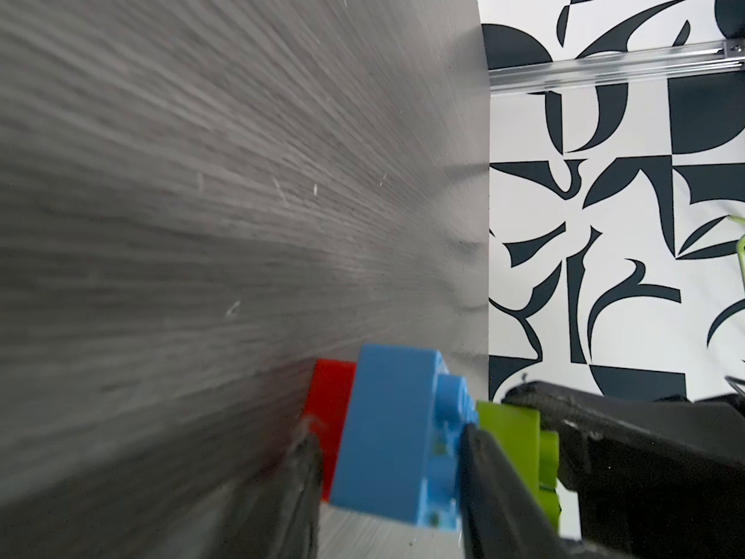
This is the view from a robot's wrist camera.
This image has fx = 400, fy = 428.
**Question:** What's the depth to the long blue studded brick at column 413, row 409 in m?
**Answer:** 0.09 m

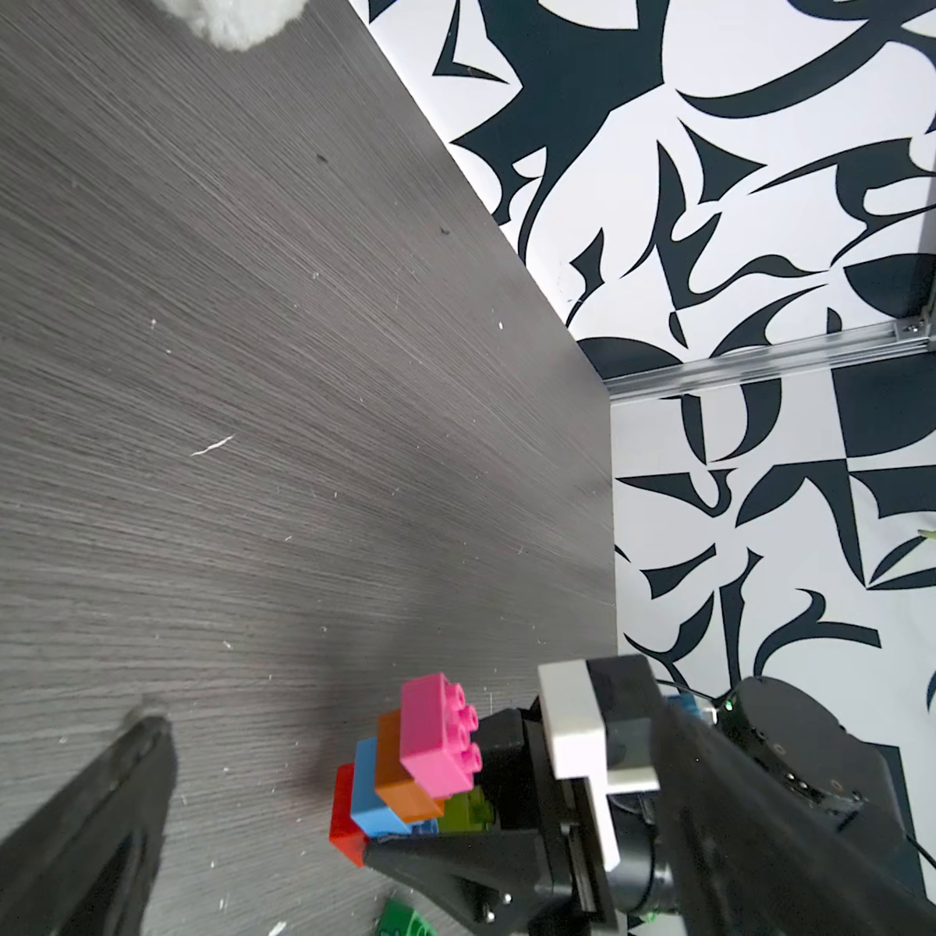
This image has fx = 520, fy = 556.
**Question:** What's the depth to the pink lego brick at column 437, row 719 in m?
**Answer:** 0.21 m

